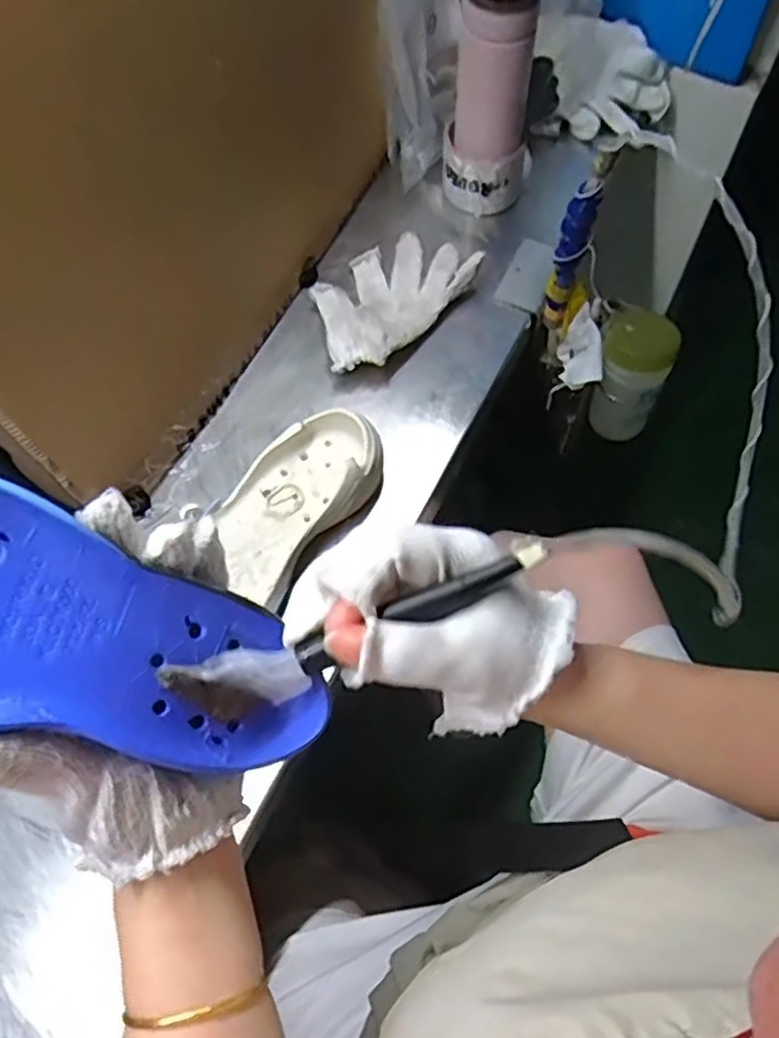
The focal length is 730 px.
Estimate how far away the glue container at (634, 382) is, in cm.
80.1
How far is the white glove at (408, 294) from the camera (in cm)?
68.6
